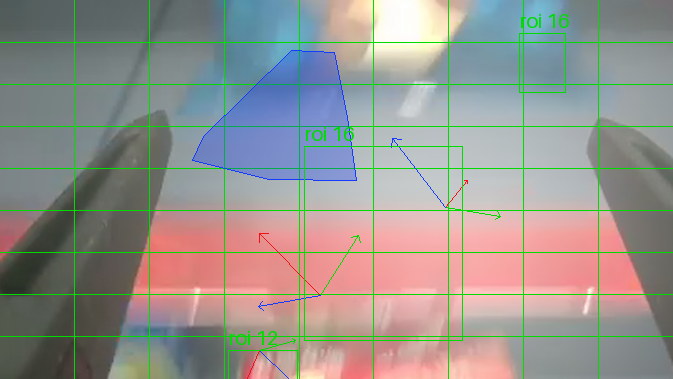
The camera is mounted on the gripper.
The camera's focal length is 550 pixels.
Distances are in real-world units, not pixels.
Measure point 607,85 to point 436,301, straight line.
5.7 inches
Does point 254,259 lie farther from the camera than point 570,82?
Nope
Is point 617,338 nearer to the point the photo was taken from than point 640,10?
Nope
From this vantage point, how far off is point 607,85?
10.9 inches
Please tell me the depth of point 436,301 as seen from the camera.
9.6 inches
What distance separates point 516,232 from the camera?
8.9 inches
